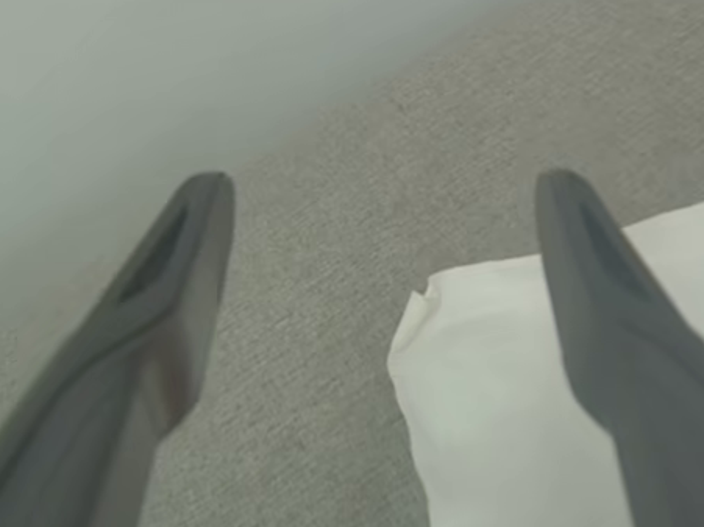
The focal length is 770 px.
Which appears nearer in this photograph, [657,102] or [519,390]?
[519,390]

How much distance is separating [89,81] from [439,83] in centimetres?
20.8

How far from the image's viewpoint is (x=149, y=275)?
9.0cm

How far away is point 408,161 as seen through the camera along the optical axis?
0.297 metres

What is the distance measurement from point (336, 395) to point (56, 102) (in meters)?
0.265

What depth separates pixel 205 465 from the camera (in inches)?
10.00

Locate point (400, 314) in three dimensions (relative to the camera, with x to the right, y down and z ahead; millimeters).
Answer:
(16, 16, 257)

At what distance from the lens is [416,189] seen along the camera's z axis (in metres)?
0.286

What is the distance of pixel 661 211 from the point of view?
0.788ft

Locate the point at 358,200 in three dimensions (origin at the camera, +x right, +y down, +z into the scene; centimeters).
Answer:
(0.3, -2.5, 29.5)

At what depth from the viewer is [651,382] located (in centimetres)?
7.2

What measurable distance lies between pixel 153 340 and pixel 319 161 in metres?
0.240

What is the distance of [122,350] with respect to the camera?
0.081m

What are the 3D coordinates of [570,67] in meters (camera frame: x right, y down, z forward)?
(0.087, -0.078, 0.294)

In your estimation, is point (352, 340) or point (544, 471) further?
point (352, 340)

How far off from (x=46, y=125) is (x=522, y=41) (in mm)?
266

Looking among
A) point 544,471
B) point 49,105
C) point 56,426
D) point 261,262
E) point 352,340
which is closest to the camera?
point 56,426

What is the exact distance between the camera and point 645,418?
7.1 cm

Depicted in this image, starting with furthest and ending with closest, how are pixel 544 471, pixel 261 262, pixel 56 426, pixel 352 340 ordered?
1. pixel 261 262
2. pixel 352 340
3. pixel 544 471
4. pixel 56 426

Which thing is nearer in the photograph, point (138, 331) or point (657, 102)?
point (138, 331)

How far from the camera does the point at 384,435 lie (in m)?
0.236

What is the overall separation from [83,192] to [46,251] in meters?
0.047

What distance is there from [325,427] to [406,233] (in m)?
0.073
